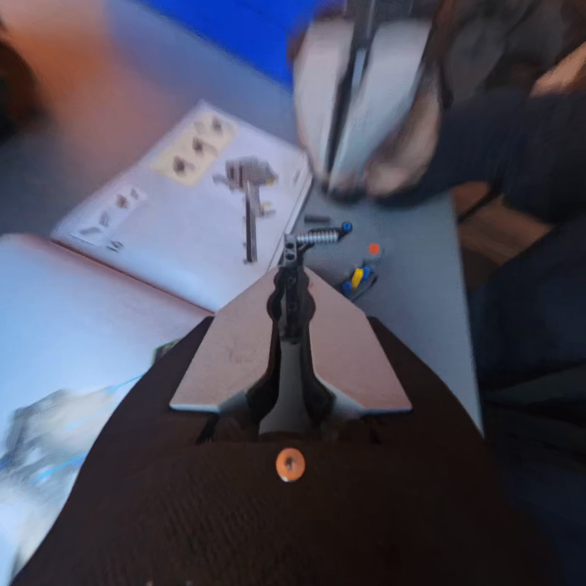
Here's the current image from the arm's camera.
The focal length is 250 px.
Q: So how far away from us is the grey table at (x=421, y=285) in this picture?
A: Roughly 23.8 centimetres.
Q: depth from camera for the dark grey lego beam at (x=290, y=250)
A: 14.6 centimetres.
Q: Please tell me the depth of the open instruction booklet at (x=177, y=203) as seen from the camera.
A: Depth: 18.4 centimetres.
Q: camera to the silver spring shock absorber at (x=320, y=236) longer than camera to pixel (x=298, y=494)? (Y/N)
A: Y
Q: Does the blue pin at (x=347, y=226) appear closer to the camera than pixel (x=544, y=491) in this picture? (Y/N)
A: Y
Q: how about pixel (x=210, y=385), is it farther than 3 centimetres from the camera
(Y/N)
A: Y
